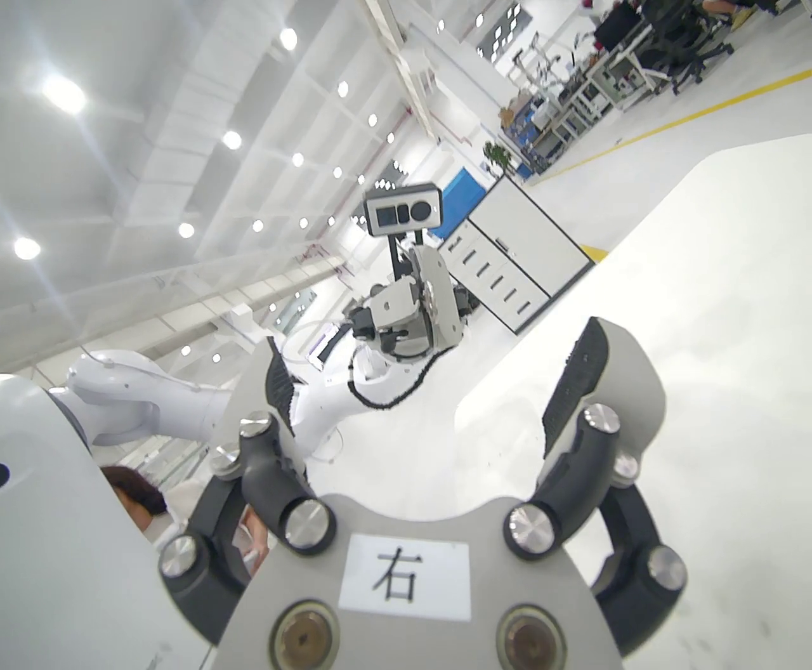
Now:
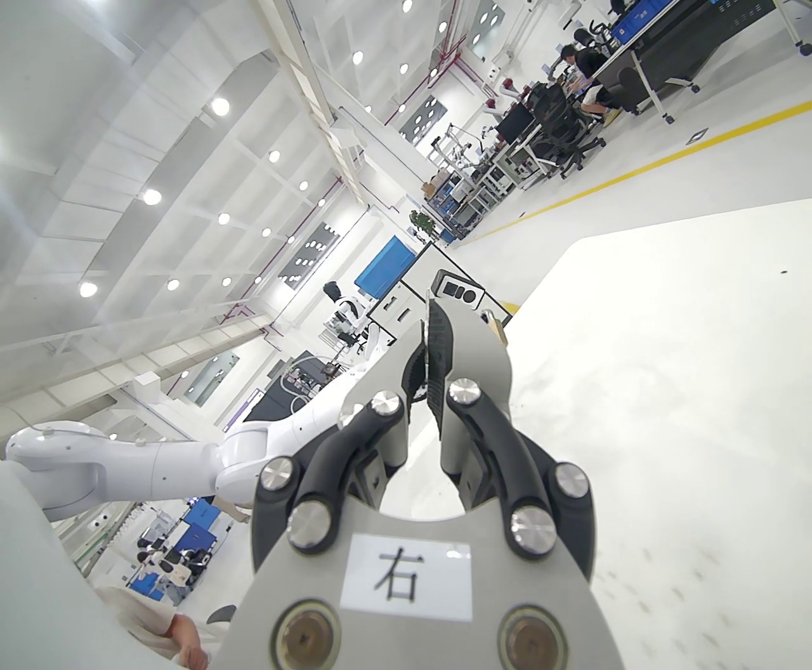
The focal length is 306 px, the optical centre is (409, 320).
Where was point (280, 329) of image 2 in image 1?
[351, 269]
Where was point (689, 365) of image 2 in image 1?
out of view
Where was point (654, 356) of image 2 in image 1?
out of view
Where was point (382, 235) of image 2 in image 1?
[451, 170]
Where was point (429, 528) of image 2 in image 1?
on the gripper
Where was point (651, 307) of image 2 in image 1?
out of view
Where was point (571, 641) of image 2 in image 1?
on the gripper
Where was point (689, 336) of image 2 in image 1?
out of view
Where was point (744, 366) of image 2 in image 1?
out of view
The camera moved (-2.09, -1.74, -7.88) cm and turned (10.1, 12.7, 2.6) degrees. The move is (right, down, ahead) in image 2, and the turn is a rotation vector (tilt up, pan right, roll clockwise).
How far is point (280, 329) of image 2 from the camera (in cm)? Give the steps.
Match in image 1: (351, 269)
Lens distortion: small
Without the rotation = (351, 269) rotated by (-10.1, -12.7, -2.6) degrees = (276, 326)
Parallax in x = 276 − 280 = -4 px, too small to triangulate
Depth ≈ 753.1 cm
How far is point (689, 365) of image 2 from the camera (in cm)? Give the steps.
Match in image 1: out of view, so can't triangulate
Depth ≈ 27.3 cm
